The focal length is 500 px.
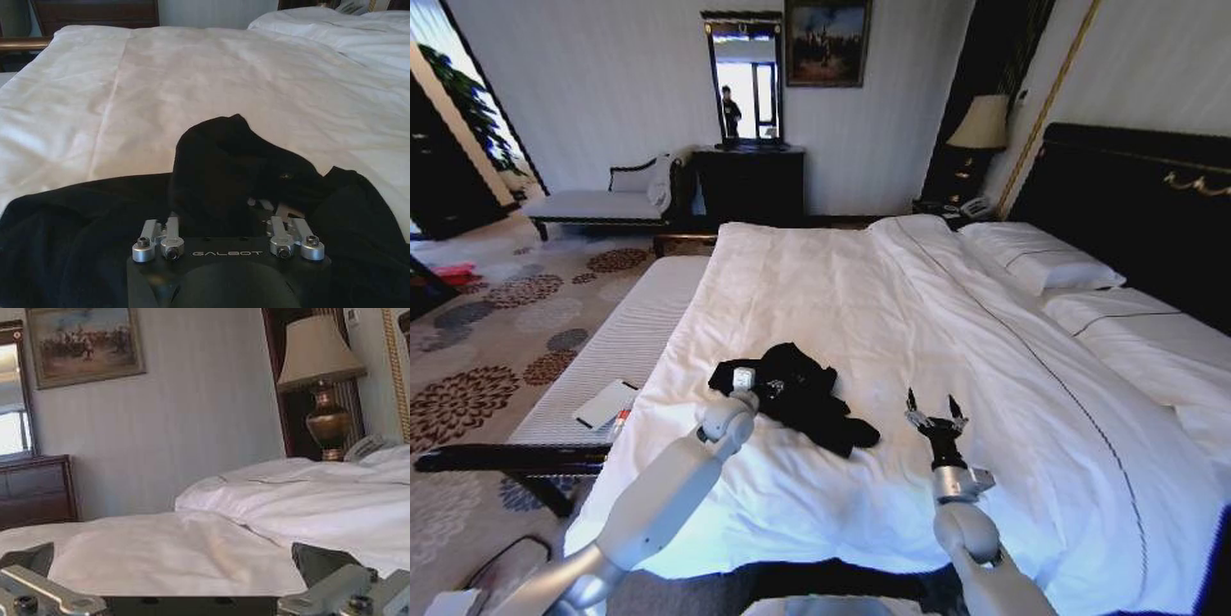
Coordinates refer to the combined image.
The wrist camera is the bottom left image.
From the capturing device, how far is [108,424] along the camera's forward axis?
3.574 metres

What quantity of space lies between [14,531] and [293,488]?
0.916m

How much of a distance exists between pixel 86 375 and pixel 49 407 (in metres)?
0.353

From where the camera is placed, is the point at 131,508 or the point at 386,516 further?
the point at 131,508

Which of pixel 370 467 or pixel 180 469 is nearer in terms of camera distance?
pixel 370 467

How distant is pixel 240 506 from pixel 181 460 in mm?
2634

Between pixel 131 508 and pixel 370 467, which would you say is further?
pixel 131 508

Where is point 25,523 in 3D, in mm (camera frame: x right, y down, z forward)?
(-1113, 386, 3019)

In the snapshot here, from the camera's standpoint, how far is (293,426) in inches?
144.75

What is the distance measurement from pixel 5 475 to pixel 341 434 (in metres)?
1.954

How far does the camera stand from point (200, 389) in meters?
3.709

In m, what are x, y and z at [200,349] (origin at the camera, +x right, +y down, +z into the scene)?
(-0.039, -0.834, 3.710)

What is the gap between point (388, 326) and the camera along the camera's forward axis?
2.273 meters

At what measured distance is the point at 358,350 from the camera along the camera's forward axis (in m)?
2.572

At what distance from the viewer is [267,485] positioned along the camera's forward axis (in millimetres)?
1044

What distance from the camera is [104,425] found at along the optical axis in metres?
3.569

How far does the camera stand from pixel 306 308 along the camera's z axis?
142.49 inches
